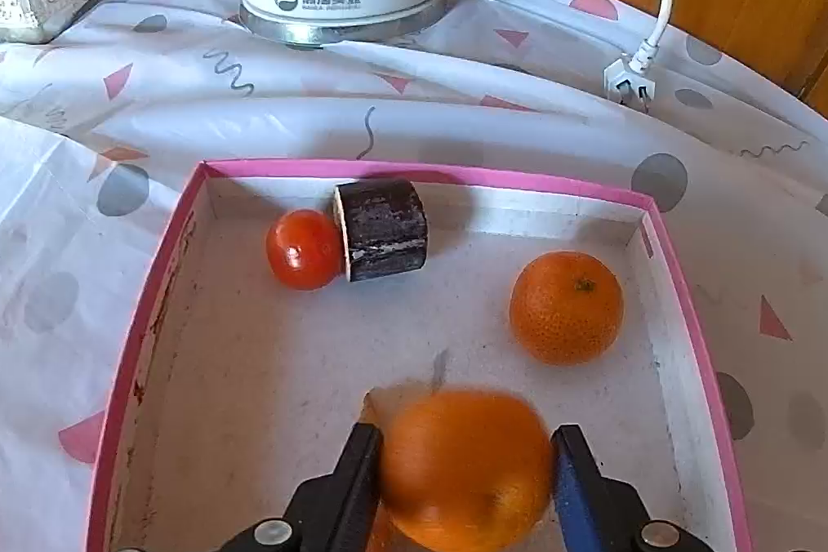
<question>Scanning upward from the bottom edge of the image, which of the motion-blurred orange at (x=467, y=472) or the dark cut cylinder at (x=383, y=229) do you hit last?</question>
<answer>The dark cut cylinder</answer>
<question>If the pink-rimmed box at (x=696, y=341) were nudged away from the picture's centre line, which way would it travel, left or right?</question>
<answer>Right</answer>
<question>After the wrist spins the camera 180 degrees about its viewing axis, where does the pink-rimmed box at (x=696, y=341) appear, left or right?</question>
<answer>Left</answer>
<question>Suppose scene points in front of the lens get negative z values. Which object's z is the maximum of the two, the motion-blurred orange at (x=467, y=472) or the red tomato at (x=304, y=249)?</question>
<answer>The motion-blurred orange</answer>
<question>In image pixels, stepping by dx = x of the motion-blurred orange at (x=467, y=472) minus x of the red tomato at (x=304, y=249) moves you which way, right or left?</question>
<answer>Right</answer>
